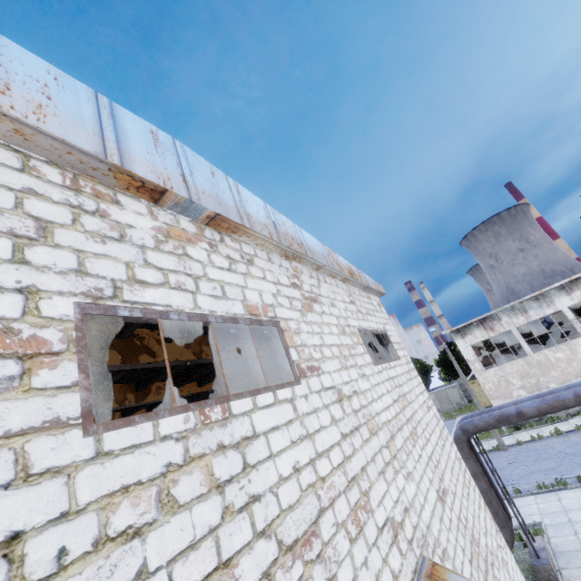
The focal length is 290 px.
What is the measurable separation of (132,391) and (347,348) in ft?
31.0

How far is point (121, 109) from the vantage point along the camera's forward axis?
3670 millimetres

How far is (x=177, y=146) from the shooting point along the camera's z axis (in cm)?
433

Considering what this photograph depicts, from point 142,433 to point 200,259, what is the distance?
7.40 ft

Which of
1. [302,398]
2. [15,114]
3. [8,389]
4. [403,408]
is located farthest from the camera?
[403,408]

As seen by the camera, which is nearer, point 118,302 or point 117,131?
point 118,302

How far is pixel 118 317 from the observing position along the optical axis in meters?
2.65

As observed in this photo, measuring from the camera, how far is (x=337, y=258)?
8.48 meters

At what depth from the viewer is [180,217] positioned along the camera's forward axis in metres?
4.02

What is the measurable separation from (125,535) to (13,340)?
147cm

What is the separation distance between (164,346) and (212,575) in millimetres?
6800

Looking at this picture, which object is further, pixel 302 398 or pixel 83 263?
pixel 302 398

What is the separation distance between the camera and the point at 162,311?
3.03 m

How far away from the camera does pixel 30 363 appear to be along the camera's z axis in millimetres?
1934

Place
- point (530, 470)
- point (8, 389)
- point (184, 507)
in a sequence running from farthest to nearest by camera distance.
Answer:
1. point (530, 470)
2. point (184, 507)
3. point (8, 389)

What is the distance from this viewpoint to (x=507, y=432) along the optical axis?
84.9 ft

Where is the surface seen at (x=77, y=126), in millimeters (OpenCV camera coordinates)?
(-2145, -1651, 2928)

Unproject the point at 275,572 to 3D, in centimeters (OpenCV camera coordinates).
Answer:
(-13, 248, 255)

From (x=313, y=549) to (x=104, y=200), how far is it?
4.28m

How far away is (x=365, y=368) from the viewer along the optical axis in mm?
6711

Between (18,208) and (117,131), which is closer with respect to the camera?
(18,208)

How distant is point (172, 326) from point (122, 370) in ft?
9.20

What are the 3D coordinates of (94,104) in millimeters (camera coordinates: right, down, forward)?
(-2228, -2114, 3309)
